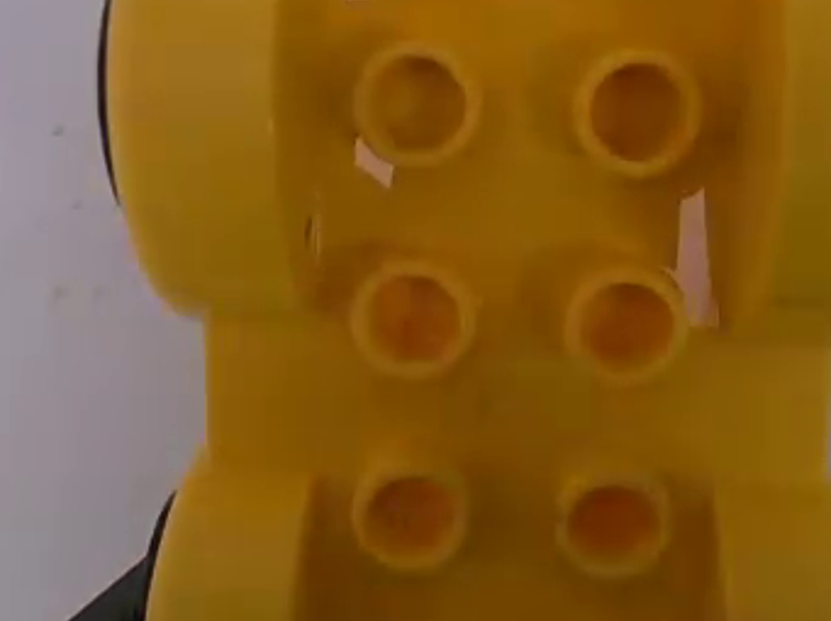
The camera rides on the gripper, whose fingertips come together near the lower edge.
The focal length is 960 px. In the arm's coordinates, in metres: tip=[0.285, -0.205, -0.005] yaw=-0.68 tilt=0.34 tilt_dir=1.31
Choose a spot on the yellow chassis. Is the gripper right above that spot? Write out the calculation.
Yellow chassis: at (527, 227)
Spot straight below the gripper: (503, 592)
Gap right in the picture ≈ 0.004 m
Gap up in the picture ≈ 0.039 m
Picture right, in the arm's axes = (cos(yaw), sin(yaw)) = (cos(-0.68), sin(-0.68)) = (0.778, -0.629)
Picture up, in the arm's axes = (-sin(yaw), cos(yaw)) = (0.629, 0.778)
Move = gap right * picture right + gap up * picture up = 0.004 * (0.778, -0.629) + 0.039 * (0.629, 0.778) = (0.028, 0.028) m
Goal = tip + move = (0.285, -0.205) + (0.028, 0.028) = (0.313, -0.177) m
Length of the move = sqrt(0.028^2 + 0.028^2) = 0.040 m
Lined up (within 0.02 m)? 0.040 >= 0.02, so no
